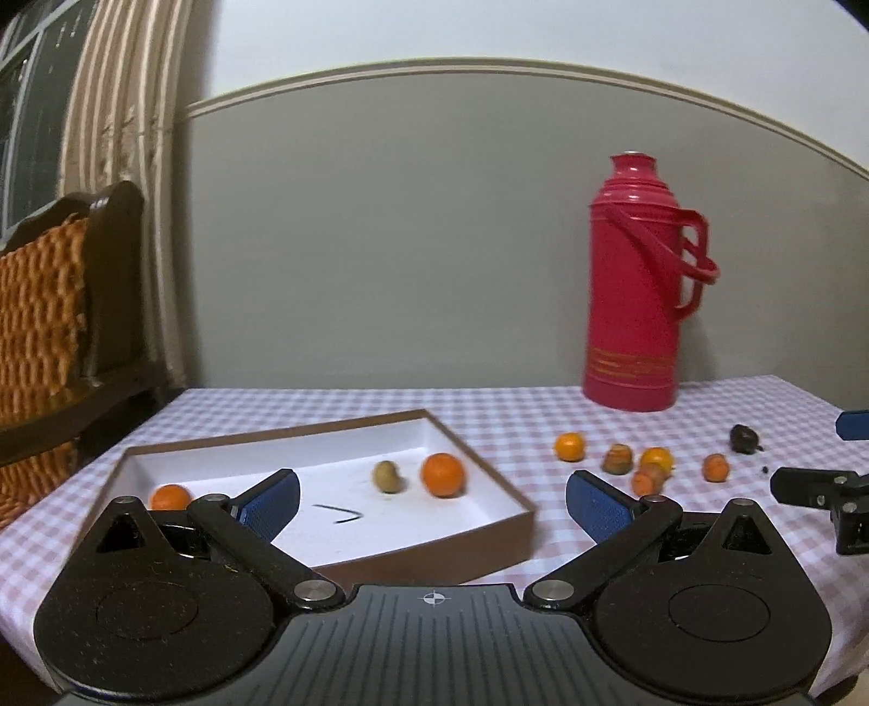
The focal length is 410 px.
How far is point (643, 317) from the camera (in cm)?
49.3
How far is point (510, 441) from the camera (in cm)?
46.0
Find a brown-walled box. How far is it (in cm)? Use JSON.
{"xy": [460, 547], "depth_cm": 23.6}
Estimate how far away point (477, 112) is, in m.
0.563
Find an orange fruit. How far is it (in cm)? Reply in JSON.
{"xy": [441, 474], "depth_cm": 34.1}
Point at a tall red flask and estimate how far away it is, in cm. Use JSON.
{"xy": [638, 310], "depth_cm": 49.3}
